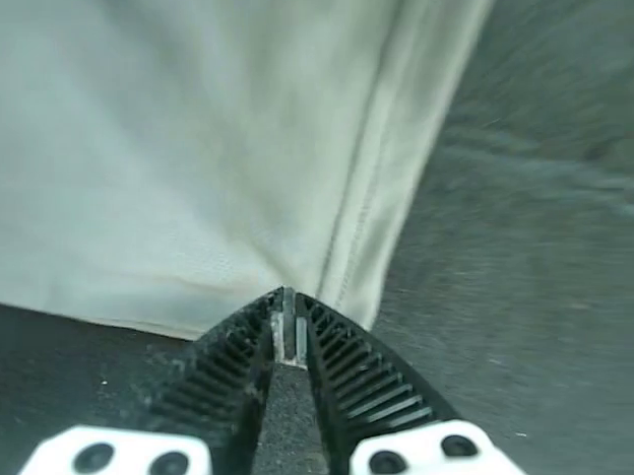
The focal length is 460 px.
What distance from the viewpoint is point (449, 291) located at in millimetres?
170

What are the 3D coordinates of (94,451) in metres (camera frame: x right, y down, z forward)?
(-0.036, 0.035, 0.075)

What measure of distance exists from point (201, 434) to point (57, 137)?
115 mm

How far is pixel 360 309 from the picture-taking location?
0.172 m

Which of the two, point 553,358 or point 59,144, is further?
point 553,358

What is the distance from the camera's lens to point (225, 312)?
0.173 metres

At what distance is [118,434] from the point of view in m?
0.077

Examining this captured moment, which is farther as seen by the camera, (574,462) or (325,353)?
(574,462)

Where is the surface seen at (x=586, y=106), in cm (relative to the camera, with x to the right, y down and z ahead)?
(8.3, -4.1, 14.3)

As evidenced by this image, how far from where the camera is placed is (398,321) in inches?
6.89

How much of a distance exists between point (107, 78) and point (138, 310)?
0.083 m

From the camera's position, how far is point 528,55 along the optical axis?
13.8cm

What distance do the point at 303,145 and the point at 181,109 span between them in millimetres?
40

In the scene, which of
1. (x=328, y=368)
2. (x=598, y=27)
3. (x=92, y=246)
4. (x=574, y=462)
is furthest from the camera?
(x=574, y=462)

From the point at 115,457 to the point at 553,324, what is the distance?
0.158 metres

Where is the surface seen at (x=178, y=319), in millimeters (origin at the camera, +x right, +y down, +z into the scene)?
(-52, 31, 175)

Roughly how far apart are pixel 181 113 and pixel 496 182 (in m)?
0.104

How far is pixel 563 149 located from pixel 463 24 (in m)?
0.052

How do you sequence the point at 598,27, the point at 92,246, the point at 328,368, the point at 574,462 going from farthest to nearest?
1. the point at 574,462
2. the point at 92,246
3. the point at 598,27
4. the point at 328,368

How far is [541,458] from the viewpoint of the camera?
203 mm

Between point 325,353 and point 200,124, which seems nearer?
point 325,353

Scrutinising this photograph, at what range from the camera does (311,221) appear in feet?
0.520

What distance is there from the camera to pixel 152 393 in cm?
8.9
